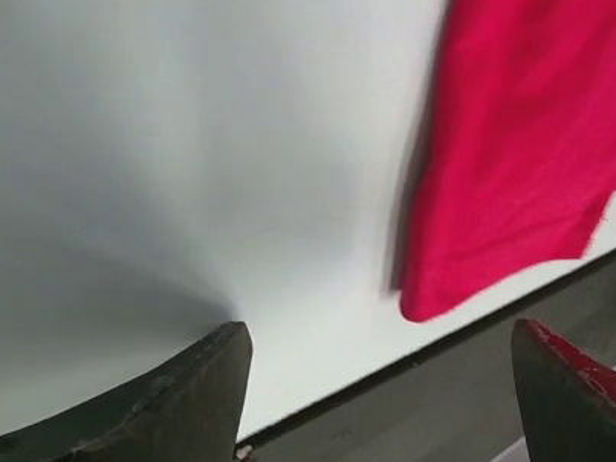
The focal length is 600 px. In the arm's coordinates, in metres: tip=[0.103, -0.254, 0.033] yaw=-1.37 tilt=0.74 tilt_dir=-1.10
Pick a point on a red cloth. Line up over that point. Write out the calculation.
Red cloth: at (601, 16)
Where the gripper would land: (317, 286)
Offset right in the picture ~ 0.105 m
Offset up in the picture ~ 0.052 m
Picture right, in the arm's axes = (cos(yaw), sin(yaw)) = (cos(-1.37), sin(-1.37)) = (0.199, -0.980)
Picture up, in the arm's axes = (-sin(yaw), cos(yaw)) = (0.980, 0.199)
Move = offset right * picture right + offset up * picture up = 0.105 * (0.199, -0.980) + 0.052 * (0.980, 0.199) = (0.072, -0.093) m
Target = tip + move = (0.103, -0.254) + (0.072, -0.093) = (0.175, -0.347) m
Length of the move = sqrt(0.072**2 + (-0.093)**2) = 0.118 m
Lined up to begin with (within 0.02 m)? 0.118 >= 0.02, so no
